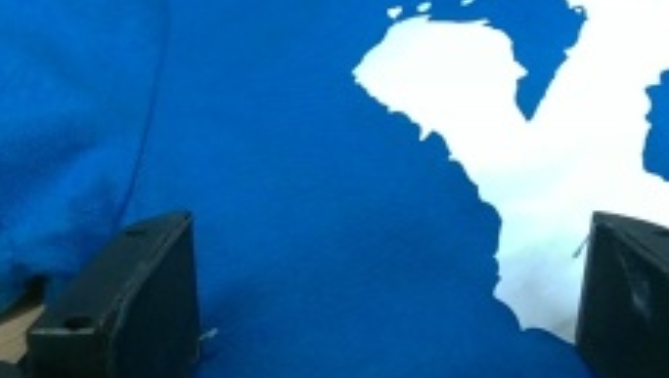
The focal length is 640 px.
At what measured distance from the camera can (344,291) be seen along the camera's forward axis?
0.350 feet

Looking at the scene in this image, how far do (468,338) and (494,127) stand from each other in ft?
0.138

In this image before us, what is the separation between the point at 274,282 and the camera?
0.108 metres

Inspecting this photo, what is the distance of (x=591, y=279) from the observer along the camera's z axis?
88 mm

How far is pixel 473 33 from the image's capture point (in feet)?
0.446

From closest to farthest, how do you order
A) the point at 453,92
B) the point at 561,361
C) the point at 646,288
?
the point at 646,288 → the point at 561,361 → the point at 453,92

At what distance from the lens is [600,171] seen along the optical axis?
4.64 inches

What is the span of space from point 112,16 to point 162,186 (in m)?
0.045

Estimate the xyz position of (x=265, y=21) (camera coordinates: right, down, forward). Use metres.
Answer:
(-0.015, -0.037, 0.142)

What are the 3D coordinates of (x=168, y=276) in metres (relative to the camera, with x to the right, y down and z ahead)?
(-0.021, 0.011, 0.080)

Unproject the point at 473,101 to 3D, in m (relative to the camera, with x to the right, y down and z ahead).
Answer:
(0.027, -0.017, 0.126)

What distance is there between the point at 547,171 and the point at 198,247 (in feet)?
0.212

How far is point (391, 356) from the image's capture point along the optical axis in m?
0.101

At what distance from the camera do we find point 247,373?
99 millimetres

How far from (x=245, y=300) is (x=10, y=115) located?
5.3 cm

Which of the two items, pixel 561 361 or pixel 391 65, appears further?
pixel 391 65

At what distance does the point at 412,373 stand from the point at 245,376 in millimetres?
26

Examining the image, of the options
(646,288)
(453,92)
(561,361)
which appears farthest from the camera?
(453,92)

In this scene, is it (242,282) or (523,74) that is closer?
(242,282)

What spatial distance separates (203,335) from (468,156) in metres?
0.057

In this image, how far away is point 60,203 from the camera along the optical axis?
0.352 ft

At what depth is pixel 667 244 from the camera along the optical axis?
0.080 meters

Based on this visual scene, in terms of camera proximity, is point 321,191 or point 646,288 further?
point 321,191
